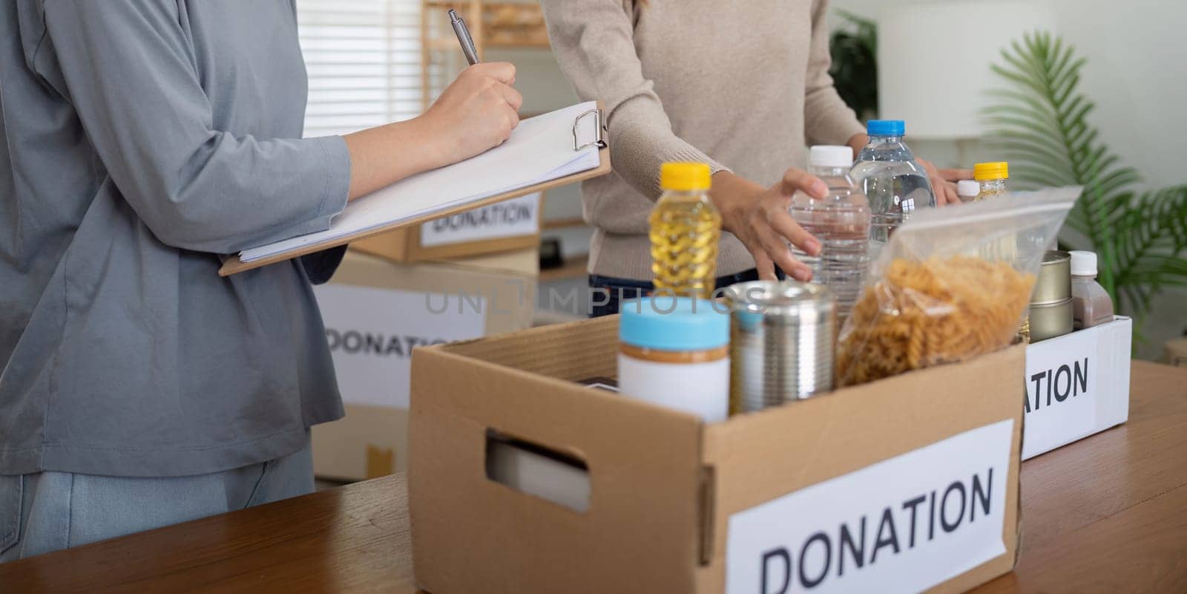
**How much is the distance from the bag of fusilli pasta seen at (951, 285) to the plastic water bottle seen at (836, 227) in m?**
0.24 m

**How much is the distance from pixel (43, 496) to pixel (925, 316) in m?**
0.81 m

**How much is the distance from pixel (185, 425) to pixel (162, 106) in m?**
0.31 m

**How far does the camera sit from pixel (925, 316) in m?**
1.18 m

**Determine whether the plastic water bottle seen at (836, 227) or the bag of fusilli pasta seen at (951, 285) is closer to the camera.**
The bag of fusilli pasta

